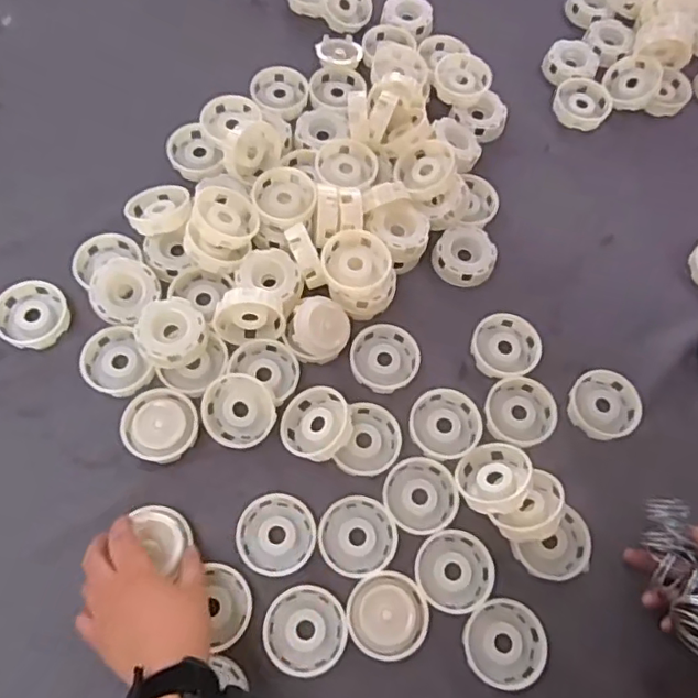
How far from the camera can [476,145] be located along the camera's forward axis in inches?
28.32

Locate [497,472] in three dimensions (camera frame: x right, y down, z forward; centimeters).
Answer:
(13.1, 11.0, 56.7)

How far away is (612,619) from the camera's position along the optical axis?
0.54 metres

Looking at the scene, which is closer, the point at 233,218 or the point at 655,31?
the point at 233,218

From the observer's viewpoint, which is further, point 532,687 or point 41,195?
point 41,195

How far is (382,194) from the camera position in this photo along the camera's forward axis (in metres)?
0.64

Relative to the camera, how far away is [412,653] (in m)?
0.52

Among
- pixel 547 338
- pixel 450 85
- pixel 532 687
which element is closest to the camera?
pixel 532 687

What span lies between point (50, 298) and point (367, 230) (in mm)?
323

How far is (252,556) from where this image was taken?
550mm

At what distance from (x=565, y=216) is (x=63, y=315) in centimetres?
53.9

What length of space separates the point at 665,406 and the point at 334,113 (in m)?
0.48

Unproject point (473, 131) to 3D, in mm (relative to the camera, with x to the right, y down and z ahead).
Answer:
(143, -249, 734)

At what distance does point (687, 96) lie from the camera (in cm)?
78.3

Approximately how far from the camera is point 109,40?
0.80 m

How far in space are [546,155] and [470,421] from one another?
1.101ft

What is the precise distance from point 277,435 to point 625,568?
0.32 metres

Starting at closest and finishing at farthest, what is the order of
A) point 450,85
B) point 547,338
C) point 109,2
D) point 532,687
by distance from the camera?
1. point 532,687
2. point 547,338
3. point 450,85
4. point 109,2

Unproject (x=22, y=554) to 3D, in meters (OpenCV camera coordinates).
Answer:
(-0.280, 0.176, 0.549)

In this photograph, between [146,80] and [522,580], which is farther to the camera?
[146,80]

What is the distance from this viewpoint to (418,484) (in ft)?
1.89

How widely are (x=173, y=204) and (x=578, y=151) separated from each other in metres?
0.46

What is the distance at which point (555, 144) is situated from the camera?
74.5 centimetres
